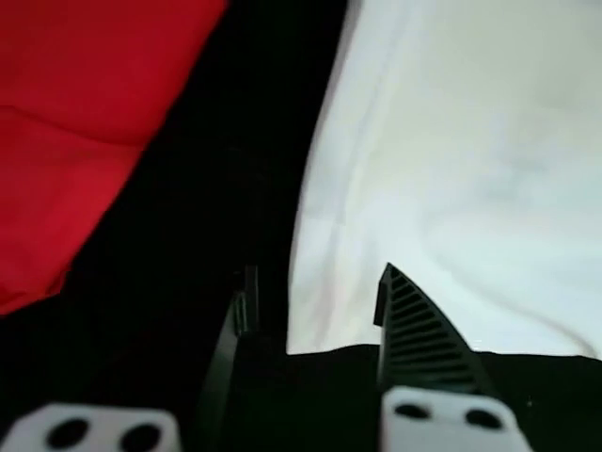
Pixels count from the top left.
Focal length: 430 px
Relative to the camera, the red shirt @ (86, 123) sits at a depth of 13.5cm.
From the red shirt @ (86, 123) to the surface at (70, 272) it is 6.3cm.
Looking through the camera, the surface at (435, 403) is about 7.5cm away.
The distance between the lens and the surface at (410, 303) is 10.6cm.
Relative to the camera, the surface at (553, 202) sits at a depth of 15.6cm.
